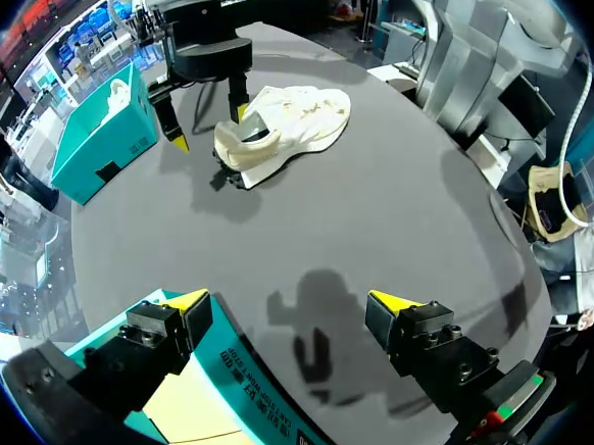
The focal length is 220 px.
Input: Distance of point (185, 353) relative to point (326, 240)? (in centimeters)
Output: around 27.8 centimeters
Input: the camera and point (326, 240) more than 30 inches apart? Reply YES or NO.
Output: NO
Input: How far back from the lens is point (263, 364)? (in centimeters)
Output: around 26.6 centimeters
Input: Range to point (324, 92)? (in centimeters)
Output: around 34.5 centimeters
